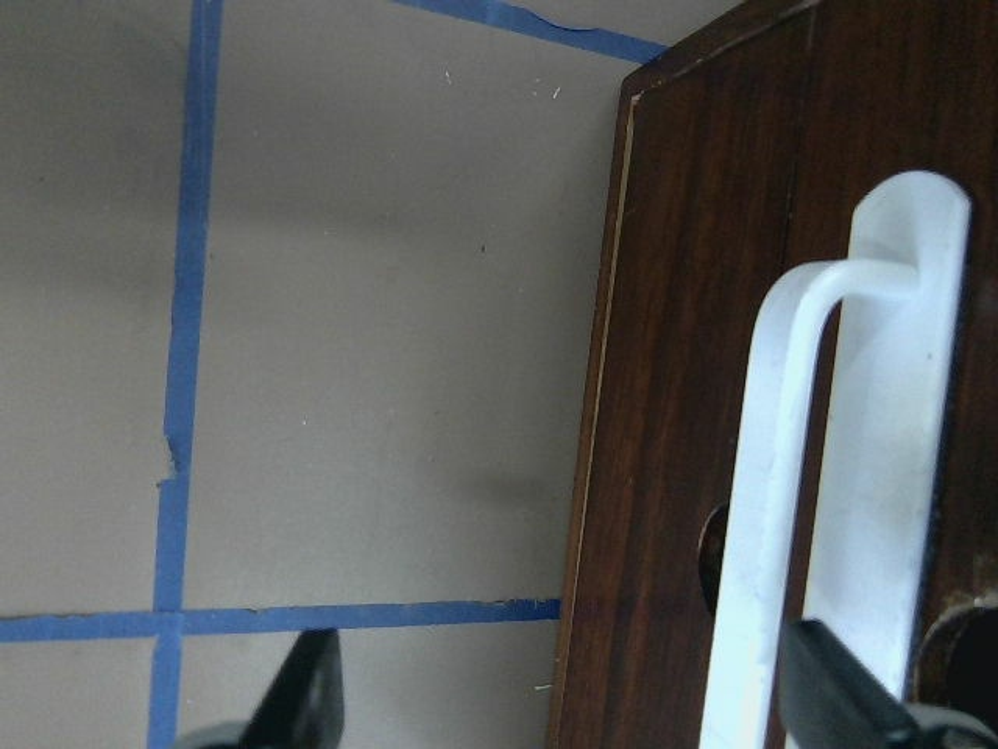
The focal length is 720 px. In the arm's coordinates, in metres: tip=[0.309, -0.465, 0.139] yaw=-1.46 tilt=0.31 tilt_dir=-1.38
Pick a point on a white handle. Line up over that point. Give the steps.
White handle: at (898, 276)
Going straight down, the gripper lands at: (428, 496)
Offset right in the picture ~ 0.068 m
Offset up in the picture ~ 0.079 m
Picture right, in the arm's axes = (cos(yaw), sin(yaw)) = (cos(-1.46), sin(-1.46)) = (0.111, -0.994)
Picture up, in the arm's axes = (-sin(yaw), cos(yaw)) = (0.994, 0.111)
Move = offset right * picture right + offset up * picture up = 0.068 * (0.111, -0.994) + 0.079 * (0.994, 0.111) = (0.086, -0.059) m
Target = tip + move = (0.309, -0.465) + (0.086, -0.059) = (0.395, -0.524) m
Distance to move = sqrt(0.086**2 + (-0.059)**2) = 0.104 m
Lined up to begin with (within 0.02 m)? 0.104 >= 0.02, so no
